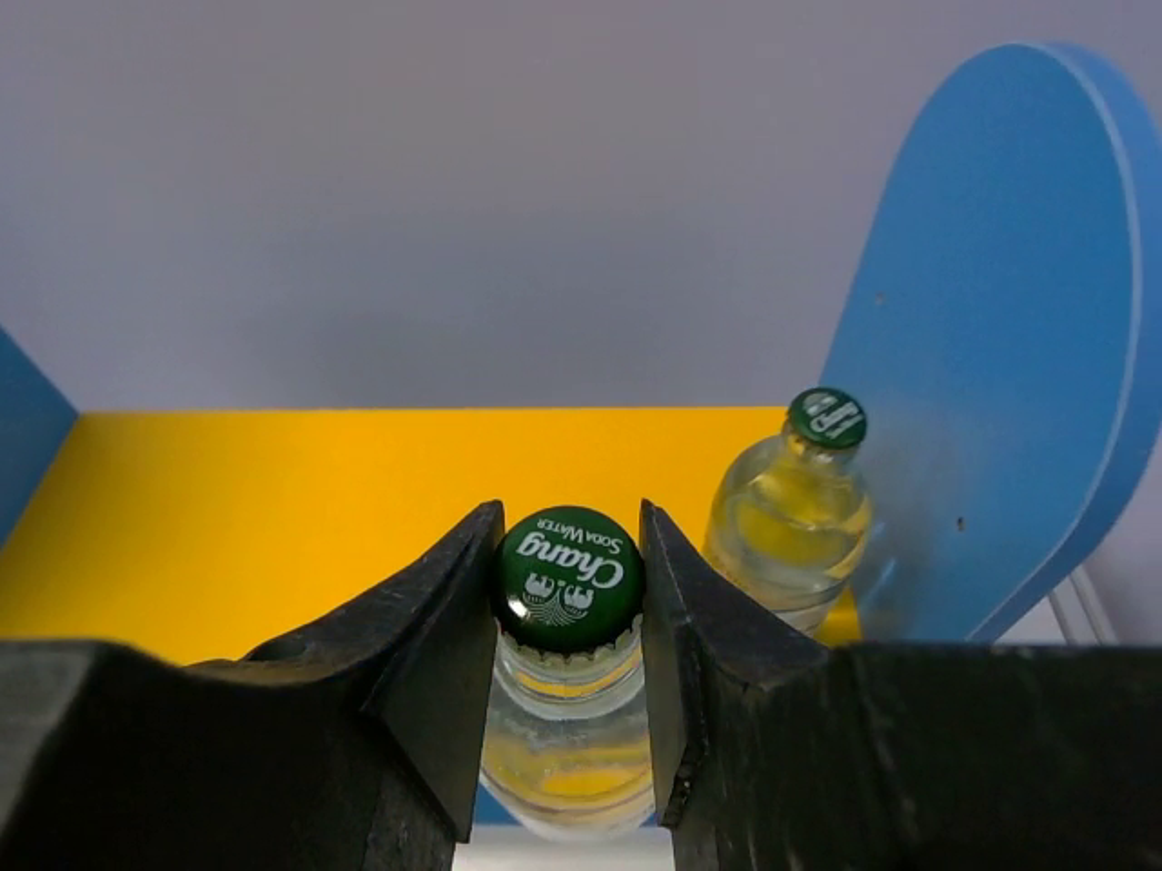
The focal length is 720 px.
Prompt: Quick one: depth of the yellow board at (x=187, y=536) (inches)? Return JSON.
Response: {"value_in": 16.3}

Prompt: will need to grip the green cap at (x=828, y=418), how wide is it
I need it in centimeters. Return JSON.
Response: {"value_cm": 2.7}

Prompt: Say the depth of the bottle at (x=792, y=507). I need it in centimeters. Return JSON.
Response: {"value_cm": 27.7}

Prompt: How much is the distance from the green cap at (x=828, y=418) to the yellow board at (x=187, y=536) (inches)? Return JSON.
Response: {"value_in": 14.4}

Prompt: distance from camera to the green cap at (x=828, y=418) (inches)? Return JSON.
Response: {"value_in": 9.8}

